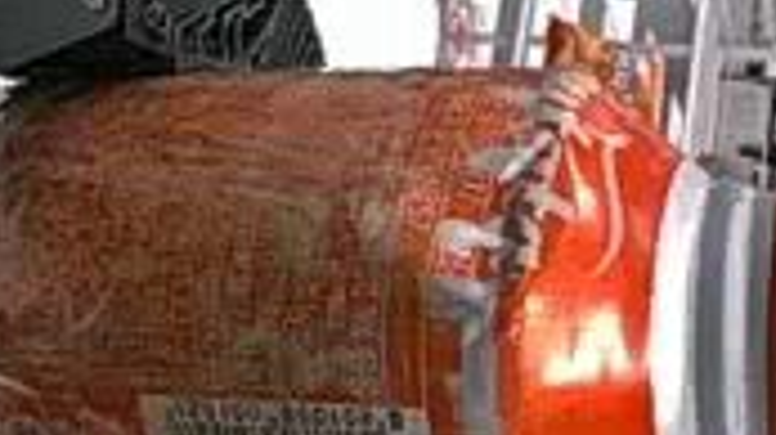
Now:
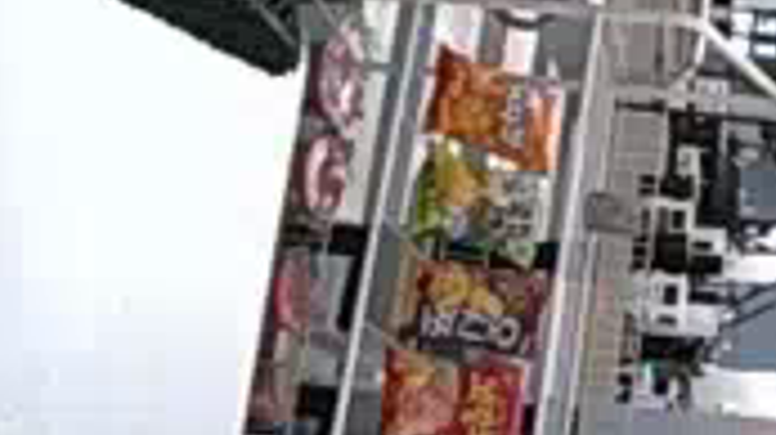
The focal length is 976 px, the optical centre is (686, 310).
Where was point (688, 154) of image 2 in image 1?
out of view
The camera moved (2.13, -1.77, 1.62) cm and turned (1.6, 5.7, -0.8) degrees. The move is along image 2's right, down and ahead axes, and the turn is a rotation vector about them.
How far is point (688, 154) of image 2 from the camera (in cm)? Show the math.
Same point in image 1: out of view, so can't triangulate
Estimated depth ≈ 718.5 cm
